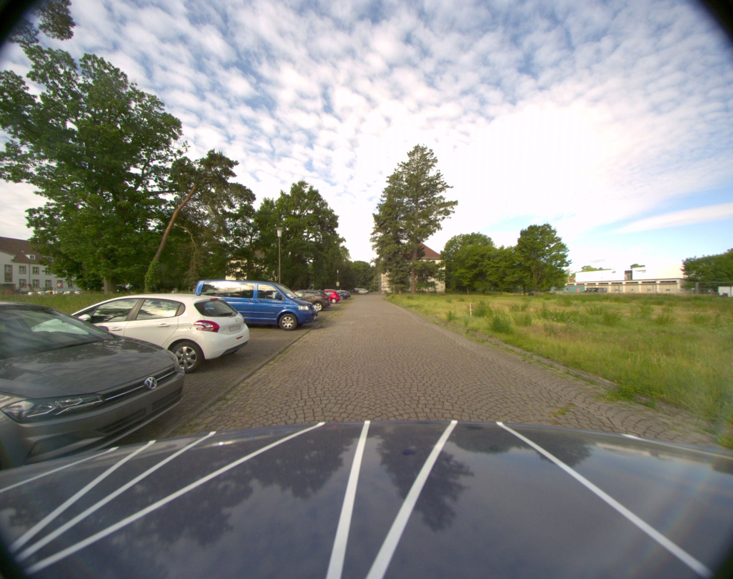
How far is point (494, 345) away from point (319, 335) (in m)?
6.11

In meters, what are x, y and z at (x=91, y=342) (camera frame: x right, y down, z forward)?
(-3.61, 0.65, 3.35)

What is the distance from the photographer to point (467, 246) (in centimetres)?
6913

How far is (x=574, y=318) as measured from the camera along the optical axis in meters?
11.8

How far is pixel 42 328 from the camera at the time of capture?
3.18 m

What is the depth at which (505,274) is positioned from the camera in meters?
50.6

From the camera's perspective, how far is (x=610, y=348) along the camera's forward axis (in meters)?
6.54

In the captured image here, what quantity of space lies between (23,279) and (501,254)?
4918 inches

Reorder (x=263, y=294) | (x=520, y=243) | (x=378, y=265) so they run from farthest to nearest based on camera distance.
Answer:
(x=378, y=265) > (x=520, y=243) > (x=263, y=294)

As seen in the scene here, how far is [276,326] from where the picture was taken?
9.99m

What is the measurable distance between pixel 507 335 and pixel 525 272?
1517 inches

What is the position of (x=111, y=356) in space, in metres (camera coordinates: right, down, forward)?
(-3.08, 0.77, 3.09)

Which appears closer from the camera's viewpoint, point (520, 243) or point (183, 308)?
point (183, 308)

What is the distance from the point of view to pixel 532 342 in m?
7.07

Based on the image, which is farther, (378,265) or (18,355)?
(378,265)

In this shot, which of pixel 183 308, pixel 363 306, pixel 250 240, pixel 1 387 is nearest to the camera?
pixel 1 387

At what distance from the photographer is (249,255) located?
41.9 metres

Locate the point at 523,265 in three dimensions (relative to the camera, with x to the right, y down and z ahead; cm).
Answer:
(2583, -452, 4288)

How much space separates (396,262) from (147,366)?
49977 millimetres

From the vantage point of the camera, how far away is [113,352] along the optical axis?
129 inches

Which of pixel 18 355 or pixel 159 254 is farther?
pixel 159 254

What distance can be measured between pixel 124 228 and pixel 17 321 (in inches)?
1459

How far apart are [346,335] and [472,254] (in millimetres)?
51098
